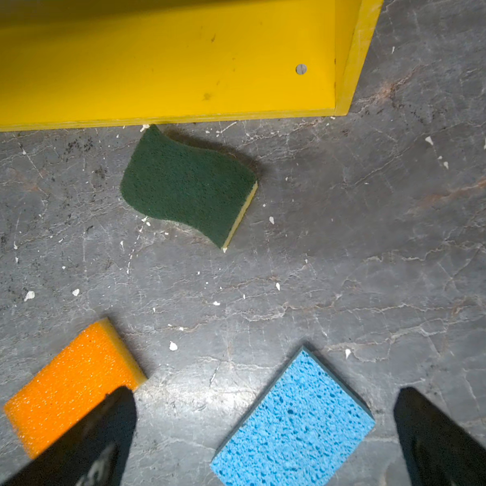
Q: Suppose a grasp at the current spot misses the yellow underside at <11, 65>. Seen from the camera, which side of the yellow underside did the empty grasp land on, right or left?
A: right
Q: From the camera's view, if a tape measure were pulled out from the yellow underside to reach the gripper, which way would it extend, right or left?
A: right
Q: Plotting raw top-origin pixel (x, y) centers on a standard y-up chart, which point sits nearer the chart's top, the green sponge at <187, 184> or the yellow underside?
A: the green sponge
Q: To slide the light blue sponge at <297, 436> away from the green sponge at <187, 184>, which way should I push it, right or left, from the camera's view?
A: right
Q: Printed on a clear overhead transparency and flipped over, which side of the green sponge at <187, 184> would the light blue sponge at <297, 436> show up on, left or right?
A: left
